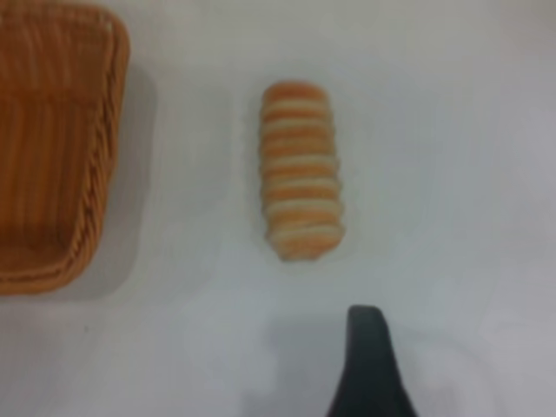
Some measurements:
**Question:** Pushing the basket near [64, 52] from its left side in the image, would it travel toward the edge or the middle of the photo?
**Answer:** the middle

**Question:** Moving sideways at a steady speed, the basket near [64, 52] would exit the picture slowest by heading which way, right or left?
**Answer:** right

